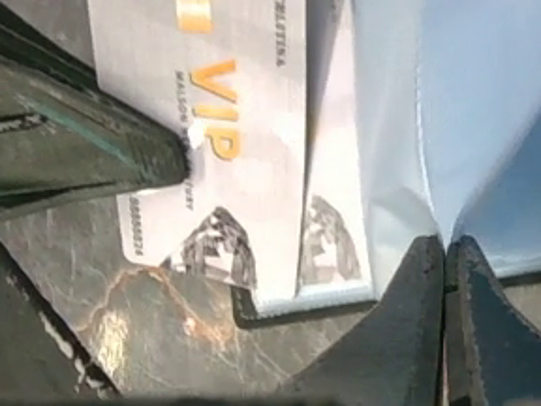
### Please tell me the depth of the surface at column 278, row 194 as seen from the camera. (Unit: cm) Answer in a sentence.
The camera sees the surface at column 278, row 194 at a depth of 21.0 cm.

### Please tell me the depth of the surface at column 314, row 138 as seen from the camera. (Unit: cm) Answer in a sentence.
The camera sees the surface at column 314, row 138 at a depth of 18.8 cm.

### Please tell me the depth of the surface at column 305, row 213 as seen from the camera. (Unit: cm) Answer in a sentence.
The camera sees the surface at column 305, row 213 at a depth of 20.5 cm.

### Please tell me the depth of the surface at column 188, row 301 as seen from the camera. (Unit: cm) Answer in a sentence.
The camera sees the surface at column 188, row 301 at a depth of 26.7 cm.

